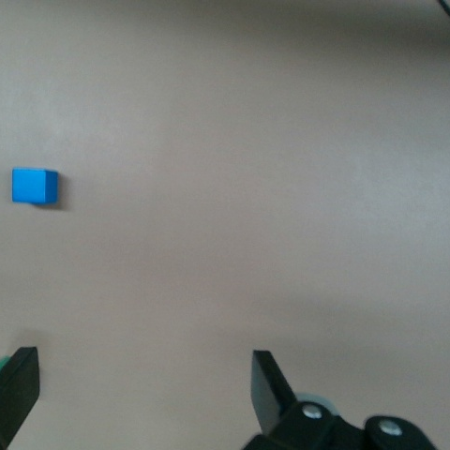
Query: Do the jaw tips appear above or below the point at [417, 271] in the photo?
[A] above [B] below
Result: [B]
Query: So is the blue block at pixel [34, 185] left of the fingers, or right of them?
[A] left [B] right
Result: [A]
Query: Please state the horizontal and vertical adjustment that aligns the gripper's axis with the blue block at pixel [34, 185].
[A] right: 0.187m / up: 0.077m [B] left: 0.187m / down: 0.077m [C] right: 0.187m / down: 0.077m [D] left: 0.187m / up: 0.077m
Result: [D]
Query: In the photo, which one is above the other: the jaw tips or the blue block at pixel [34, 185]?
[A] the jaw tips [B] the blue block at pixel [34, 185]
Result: [B]
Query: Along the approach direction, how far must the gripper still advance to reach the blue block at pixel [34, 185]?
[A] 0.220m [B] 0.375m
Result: [B]
